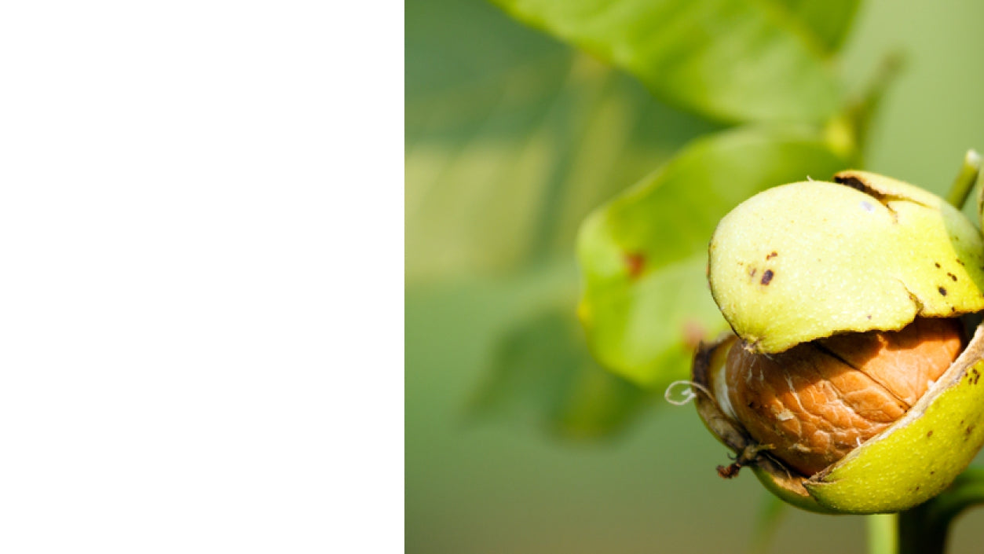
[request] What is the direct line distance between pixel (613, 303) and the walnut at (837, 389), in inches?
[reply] 3.9 inches
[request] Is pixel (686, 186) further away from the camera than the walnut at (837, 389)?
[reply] Yes
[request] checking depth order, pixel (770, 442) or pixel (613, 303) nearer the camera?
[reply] Pixel (770, 442)
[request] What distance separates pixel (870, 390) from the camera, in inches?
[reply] 7.5 inches
